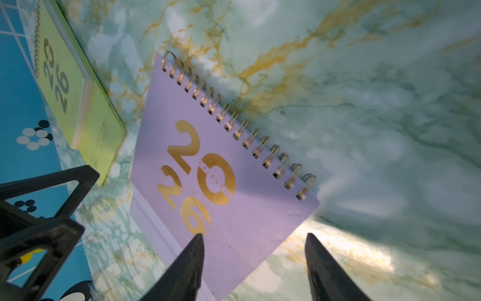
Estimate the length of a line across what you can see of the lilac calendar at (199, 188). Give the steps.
True size ≈ 14.9 cm
Edges: (138, 135), (272, 252)
Apparent size = √((272 − 138)² + (252 − 135)²) = 178 px
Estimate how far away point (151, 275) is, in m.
0.254
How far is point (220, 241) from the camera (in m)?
0.130
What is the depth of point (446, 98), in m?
0.068
